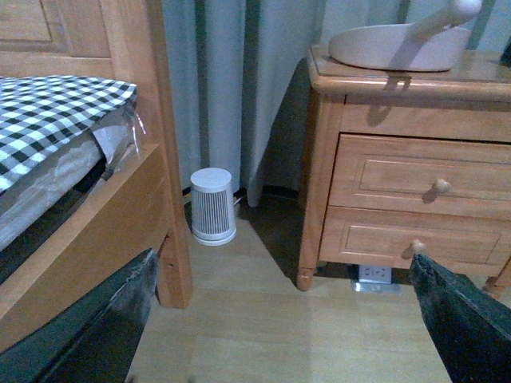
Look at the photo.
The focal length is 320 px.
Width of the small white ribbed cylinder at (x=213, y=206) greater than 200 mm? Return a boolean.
False
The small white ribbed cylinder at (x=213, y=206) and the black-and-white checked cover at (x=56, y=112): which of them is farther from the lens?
The small white ribbed cylinder.
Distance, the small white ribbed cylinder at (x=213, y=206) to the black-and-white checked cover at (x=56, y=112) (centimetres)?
56.3 cm.
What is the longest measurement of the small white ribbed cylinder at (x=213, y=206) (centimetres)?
21.9 cm.
